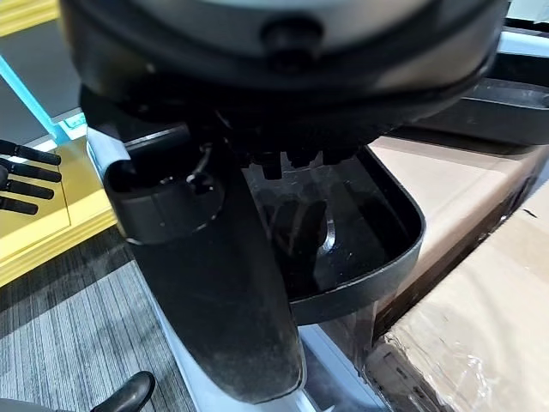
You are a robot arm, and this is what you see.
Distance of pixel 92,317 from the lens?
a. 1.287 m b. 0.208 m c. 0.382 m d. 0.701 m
d.

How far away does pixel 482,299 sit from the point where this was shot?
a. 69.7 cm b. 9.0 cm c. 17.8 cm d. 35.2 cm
c.

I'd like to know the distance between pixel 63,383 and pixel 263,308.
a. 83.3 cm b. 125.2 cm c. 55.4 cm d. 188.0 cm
a.

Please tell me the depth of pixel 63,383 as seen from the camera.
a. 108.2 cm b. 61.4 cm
b.

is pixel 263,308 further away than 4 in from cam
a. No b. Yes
a.

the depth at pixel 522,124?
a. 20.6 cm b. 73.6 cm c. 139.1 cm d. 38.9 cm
a.

